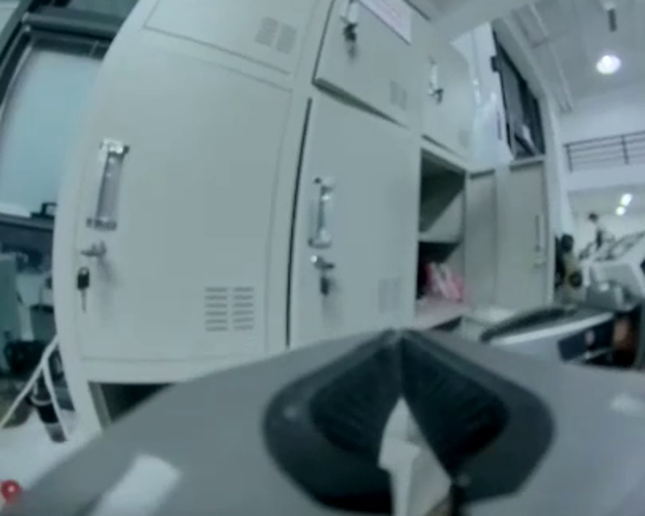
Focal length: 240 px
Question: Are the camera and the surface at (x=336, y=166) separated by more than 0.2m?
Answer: yes

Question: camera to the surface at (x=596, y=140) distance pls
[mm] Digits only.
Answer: 2725

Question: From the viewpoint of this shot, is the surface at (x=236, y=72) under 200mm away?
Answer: no

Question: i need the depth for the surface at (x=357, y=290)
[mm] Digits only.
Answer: 427

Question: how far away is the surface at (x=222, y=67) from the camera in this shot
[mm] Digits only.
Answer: 297

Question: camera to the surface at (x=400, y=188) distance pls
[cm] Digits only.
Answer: 46.6

